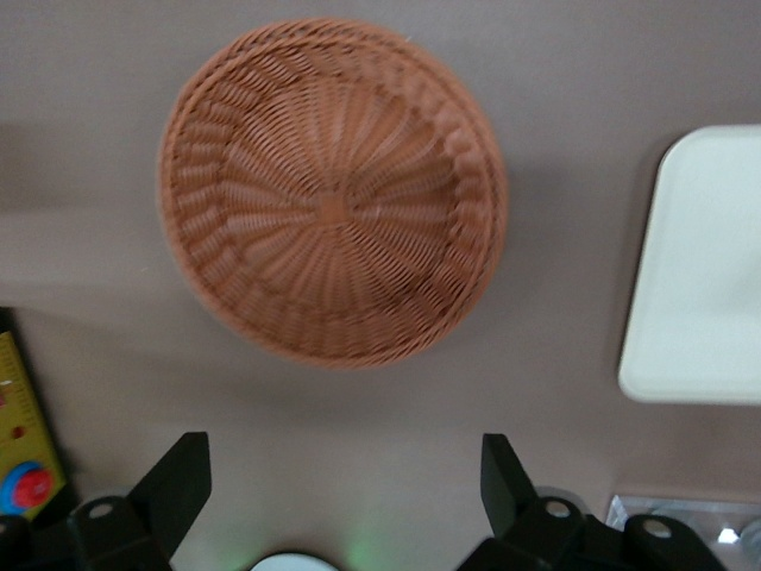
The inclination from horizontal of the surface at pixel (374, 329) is 48 deg.
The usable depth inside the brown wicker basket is 45mm.
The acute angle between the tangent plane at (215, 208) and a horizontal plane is 51 deg.
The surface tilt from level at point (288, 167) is 1 deg.
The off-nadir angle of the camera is 24 deg.
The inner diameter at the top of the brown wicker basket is 274mm.
